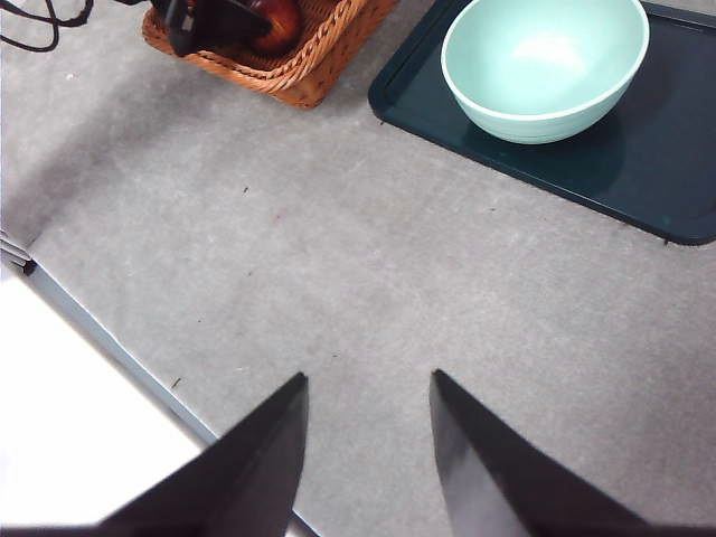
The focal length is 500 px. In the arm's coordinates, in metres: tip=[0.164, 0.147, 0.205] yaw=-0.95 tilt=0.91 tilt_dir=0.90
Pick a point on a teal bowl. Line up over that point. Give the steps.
Teal bowl: pixel (535, 69)
Spot straight below the gripper: (477, 472)
Error right in the picture ≈ 0.069 m
Error up in the picture ≈ 0.269 m
Picture right, in the arm's axes = (cos(yaw), sin(yaw)) = (cos(-0.95), sin(-0.95)) = (0.582, -0.813)
Picture up, in the arm's axes = (-sin(yaw), cos(yaw)) = (0.813, 0.582)
Move = error right · picture right + error up · picture up = 0.069 · (0.582, -0.813) + 0.269 · (0.813, 0.582) = (0.259, 0.100) m
Target = tip + move = (0.164, 0.147) + (0.259, 0.100) = (0.423, 0.247) m
Distance to move = √(0.259² + 0.100²) = 0.278 m
Lined up before the move (within 0.02 m)? 0.278 ≥ 0.02, so no
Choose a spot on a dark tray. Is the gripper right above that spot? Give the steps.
Dark tray: pixel (640, 168)
Spot straight below the gripper: (477, 472)
Error right in the picture ≈ 0.119 m
Error up in the picture ≈ 0.173 m
Picture right, in the arm's axes = (cos(yaw), sin(yaw)) = (cos(-0.95), sin(-0.95)) = (0.582, -0.813)
Picture up, in the arm's axes = (-sin(yaw), cos(yaw)) = (0.813, 0.582)
Move = error right · picture right + error up · picture up = 0.119 · (0.582, -0.813) + 0.173 · (0.813, 0.582) = (0.210, 0.004) m
Target = tip + move = (0.164, 0.147) + (0.210, 0.004) = (0.374, 0.151) m
Distance to move = √(0.210² + 0.004²) = 0.210 m
Lined up (within 0.02 m)? 0.210 ≥ 0.02, so no
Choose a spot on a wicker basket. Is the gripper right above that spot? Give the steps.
Wicker basket: pixel (299, 78)
Spot straight below the gripper: (477, 472)
Error right in the picture ≈ -0.090 m
Error up in the picture ≈ 0.255 m
Picture right, in the arm's axes = (cos(yaw), sin(yaw)) = (cos(-0.95), sin(-0.95)) = (0.582, -0.813)
Picture up, in the arm's axes = (-sin(yaw), cos(yaw)) = (0.813, 0.582)
Move = error right · picture right + error up · picture up = -0.090 · (0.582, -0.813) + 0.255 · (0.813, 0.582) = (0.155, 0.222) m
Target = tip + move = (0.164, 0.147) + (0.155, 0.222) = (0.319, 0.369) m
Distance to move = √(0.155² + 0.222²) = 0.271 m
Lined up (within 0.02 m)? 0.271 ≥ 0.02, so no
